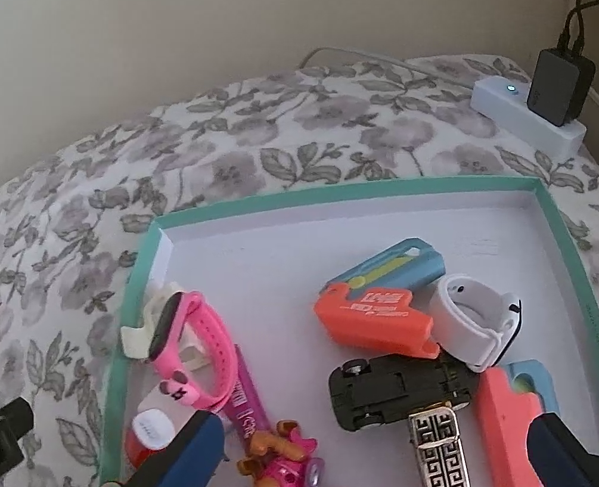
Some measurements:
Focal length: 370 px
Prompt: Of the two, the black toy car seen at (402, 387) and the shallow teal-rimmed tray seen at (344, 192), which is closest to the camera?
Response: That's the black toy car.

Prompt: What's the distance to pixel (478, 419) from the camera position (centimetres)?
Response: 15.5 centimetres or so.

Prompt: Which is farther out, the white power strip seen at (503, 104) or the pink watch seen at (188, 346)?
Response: It would be the white power strip.

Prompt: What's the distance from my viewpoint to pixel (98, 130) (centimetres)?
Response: Pixel (98, 130) sits about 53.0 centimetres away.

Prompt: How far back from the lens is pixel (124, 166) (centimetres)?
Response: Somewhere near 40.6 centimetres.

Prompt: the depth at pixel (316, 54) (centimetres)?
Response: That's 46.1 centimetres.

